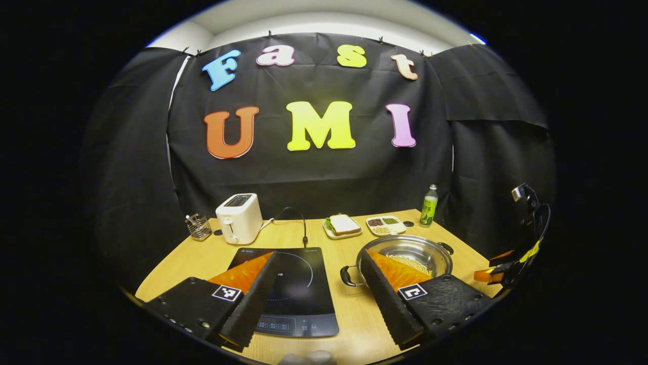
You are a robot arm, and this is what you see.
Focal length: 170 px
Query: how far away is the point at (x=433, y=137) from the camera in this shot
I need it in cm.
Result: 76.8 cm.
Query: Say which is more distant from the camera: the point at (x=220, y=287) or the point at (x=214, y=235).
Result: The point at (x=214, y=235).
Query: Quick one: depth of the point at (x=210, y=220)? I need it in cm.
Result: 64.2 cm.
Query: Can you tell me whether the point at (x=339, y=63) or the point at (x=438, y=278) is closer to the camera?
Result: The point at (x=438, y=278).
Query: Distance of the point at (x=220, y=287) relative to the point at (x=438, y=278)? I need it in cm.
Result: 13.3 cm.
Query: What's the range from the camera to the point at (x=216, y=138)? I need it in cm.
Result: 65.8 cm.
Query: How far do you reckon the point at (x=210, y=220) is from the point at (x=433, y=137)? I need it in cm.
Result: 133.2 cm.
